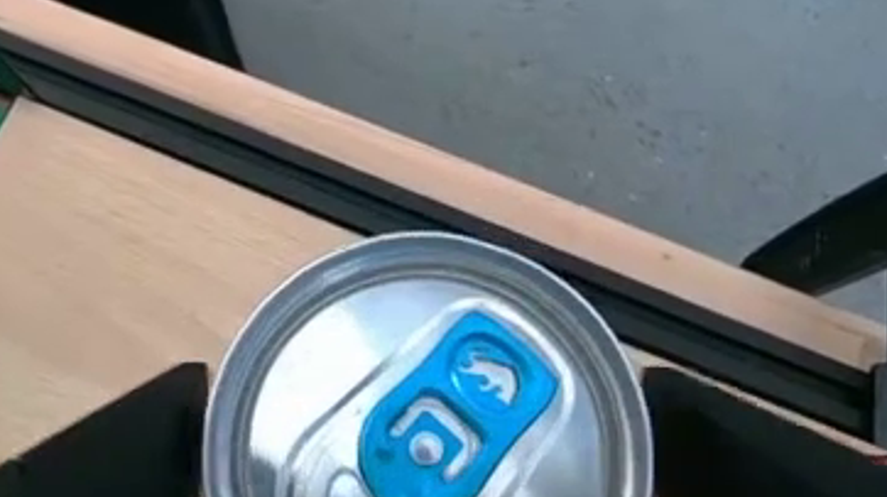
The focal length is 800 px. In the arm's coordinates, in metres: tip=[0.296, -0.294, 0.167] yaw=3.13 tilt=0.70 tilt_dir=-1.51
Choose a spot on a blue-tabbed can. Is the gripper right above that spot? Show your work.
Blue-tabbed can: pixel (425, 461)
Going straight down, the gripper lands at: (430, 399)
Error right in the image ≈ -0.002 m
Error up in the image ≈ -0.010 m
Image right, in the arm's axes = (cos(yaw), sin(yaw)) = (cos(3.13), sin(3.13)) = (-1.000, 0.012)
Image up, in the arm's axes = (-sin(yaw), cos(yaw)) = (-0.012, -1.000)
Move = error right × image right + error up × image up = -0.002 × (-1.000, 0.012) + (-0.010) × (-0.012, -1.000) = (0.002, 0.010) m
Goal = tip + move = (0.296, -0.294) + (0.002, 0.010) = (0.298, -0.284) m
Distance to move = √(0.002² + 0.010²) = 0.010 m
Lined up (within 0.02 m)? 0.010 < 0.02, so yes
